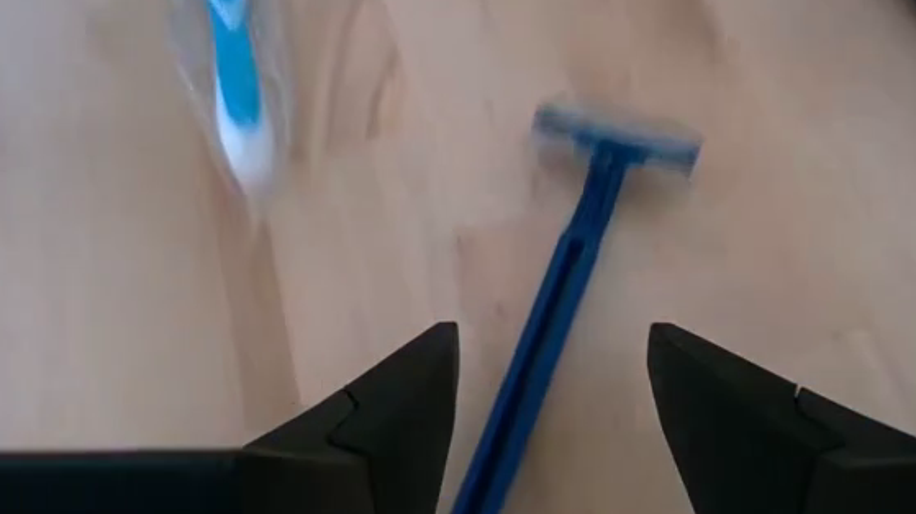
**Question:** my fingertips and the toothbrush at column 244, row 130, less than 6 inches apart? (Y/N)
**Answer:** Y

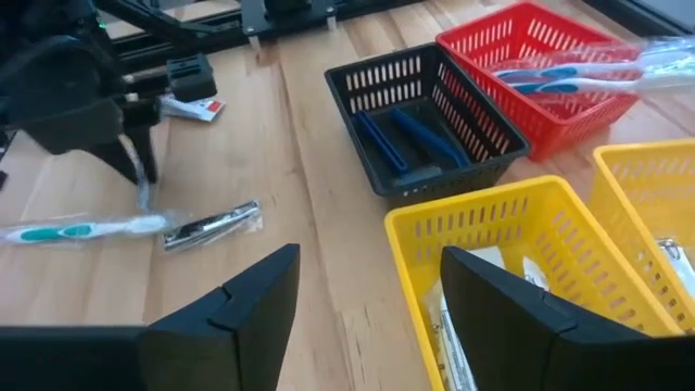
**Question:** my fingertips and the black bin at column 414, row 80, less than 20 inches apart? (Y/N)
**Answer:** Y

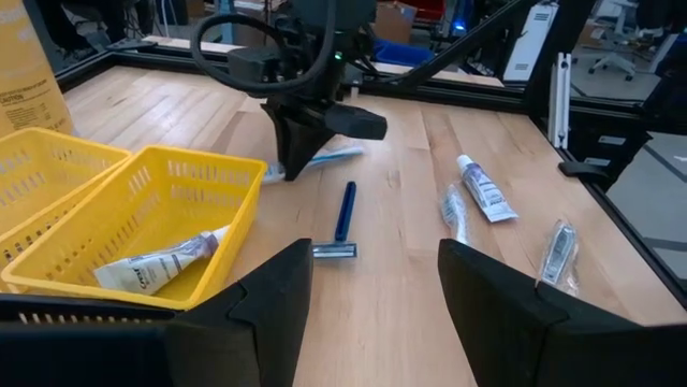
**Question:** my fingertips and the white tube at column 485, row 192, less than 20 inches apart? (Y/N)
**Answer:** Y

